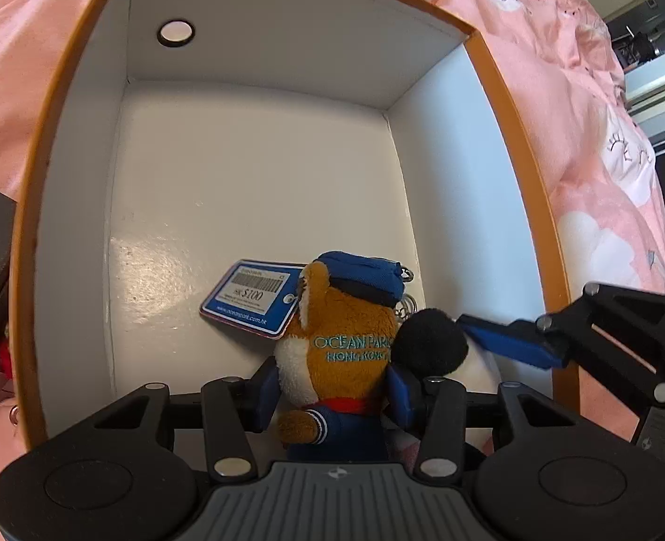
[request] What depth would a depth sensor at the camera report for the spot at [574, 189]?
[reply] 0.255 m
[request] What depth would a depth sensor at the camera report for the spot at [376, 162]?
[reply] 0.265 m
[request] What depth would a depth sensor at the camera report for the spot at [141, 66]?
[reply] 0.180 m
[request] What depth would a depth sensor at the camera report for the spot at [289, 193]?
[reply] 0.226 m
